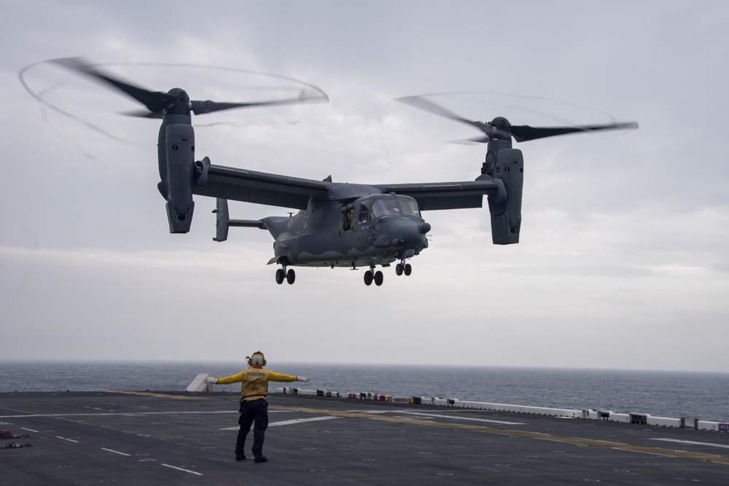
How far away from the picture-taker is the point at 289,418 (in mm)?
24594

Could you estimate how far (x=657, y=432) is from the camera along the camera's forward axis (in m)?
22.8

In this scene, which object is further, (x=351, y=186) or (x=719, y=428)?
(x=351, y=186)

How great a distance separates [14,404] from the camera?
2975 centimetres

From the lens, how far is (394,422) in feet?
78.4

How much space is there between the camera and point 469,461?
15.0m

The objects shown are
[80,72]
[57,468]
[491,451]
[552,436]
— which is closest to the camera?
[57,468]

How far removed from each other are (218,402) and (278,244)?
7.86 metres

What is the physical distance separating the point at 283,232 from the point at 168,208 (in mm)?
9739

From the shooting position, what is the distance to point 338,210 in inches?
1256

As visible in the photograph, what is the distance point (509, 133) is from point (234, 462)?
2382 centimetres

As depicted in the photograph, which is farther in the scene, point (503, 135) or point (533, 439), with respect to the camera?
point (503, 135)

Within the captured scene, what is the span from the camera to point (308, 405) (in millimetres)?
31609

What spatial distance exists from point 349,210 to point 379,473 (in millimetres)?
18555

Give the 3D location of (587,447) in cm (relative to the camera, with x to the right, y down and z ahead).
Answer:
(546, 501, 1812)

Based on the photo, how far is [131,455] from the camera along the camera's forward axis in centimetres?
1519

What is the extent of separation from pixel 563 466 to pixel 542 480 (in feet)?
6.76

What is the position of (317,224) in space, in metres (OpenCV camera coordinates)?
(-2.10, -0.81, 32.97)

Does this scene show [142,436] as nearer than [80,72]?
Yes

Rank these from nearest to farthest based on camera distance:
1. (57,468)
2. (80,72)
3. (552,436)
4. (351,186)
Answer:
(57,468), (552,436), (80,72), (351,186)

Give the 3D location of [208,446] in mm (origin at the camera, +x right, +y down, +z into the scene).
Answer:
(-3529, 4612, 16750)

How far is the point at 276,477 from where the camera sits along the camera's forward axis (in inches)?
488

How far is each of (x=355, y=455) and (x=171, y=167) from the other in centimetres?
1497
